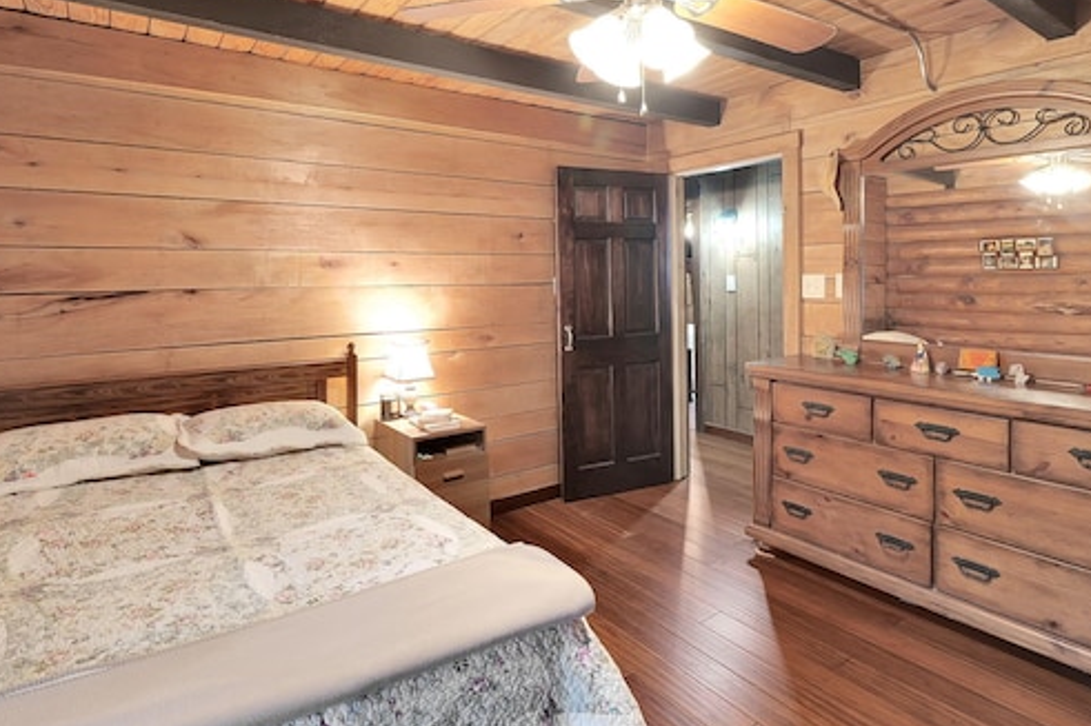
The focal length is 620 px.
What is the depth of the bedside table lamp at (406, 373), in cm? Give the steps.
Endpoints: (414, 337), (401, 416)
Physical size ≈ 40.6 cm
Size in the image = √((414 - 401)² + (416 - 337)²) = 80 px
Distance = focal length · physical size / size in the image = 620 · 40.6 / 80 = 314.6 cm
